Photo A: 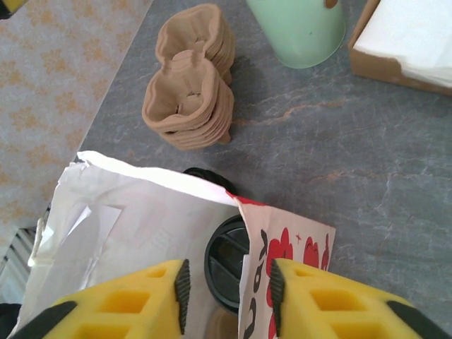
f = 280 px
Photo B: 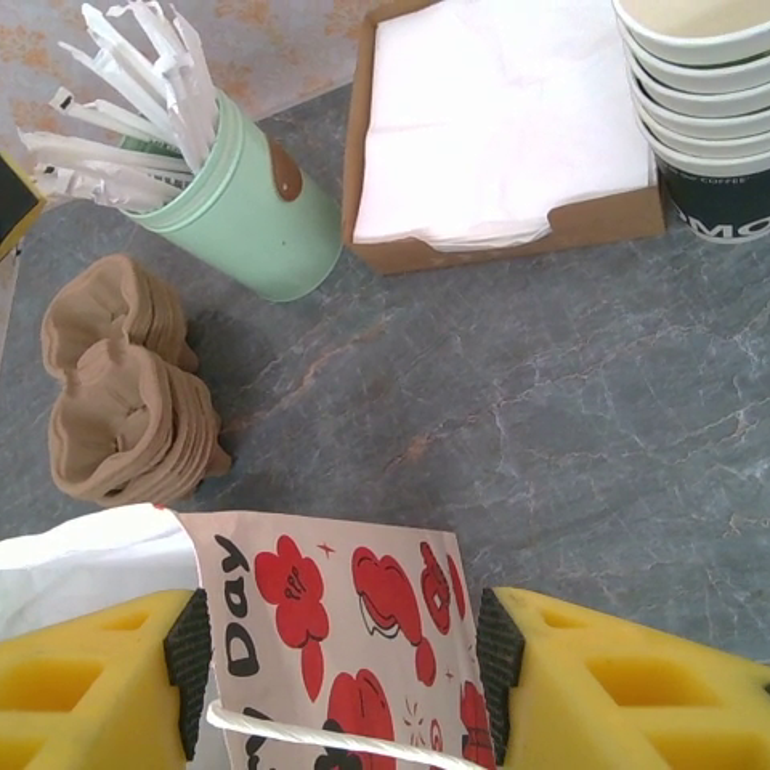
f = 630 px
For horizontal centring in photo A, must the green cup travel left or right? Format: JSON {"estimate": "left"}
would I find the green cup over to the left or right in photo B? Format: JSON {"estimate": "left"}
